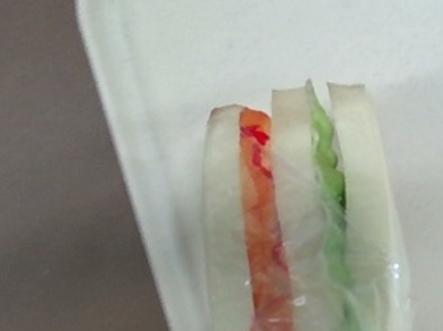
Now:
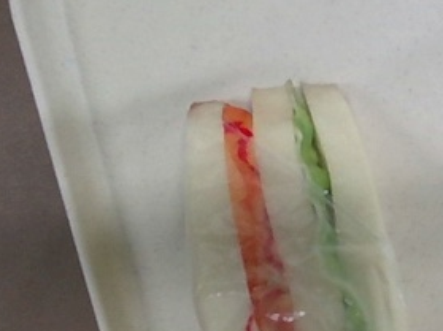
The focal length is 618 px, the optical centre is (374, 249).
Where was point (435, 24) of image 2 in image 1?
[430, 21]
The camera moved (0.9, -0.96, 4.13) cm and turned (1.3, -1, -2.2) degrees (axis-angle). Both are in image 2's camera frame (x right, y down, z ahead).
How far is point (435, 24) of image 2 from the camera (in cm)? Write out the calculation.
In image 1: (430, 21)
Lens distortion: small
Corrected for the turn = (430, 21) rotated by (-1.3, 1, 2.2) degrees = (449, 39)
Parallax in y = 39 - 24 = 15 px
Pixels from centre = 39 - 249 = -210 px
Depth = (focal length · move down - pixels from centre · move ahead) / parallax = (618 · (-0.96) - (-210) · 4.13) / 15 = (-593.28 - (-867.3)) / 15 = 274.02 / 15 = 18.3 cm
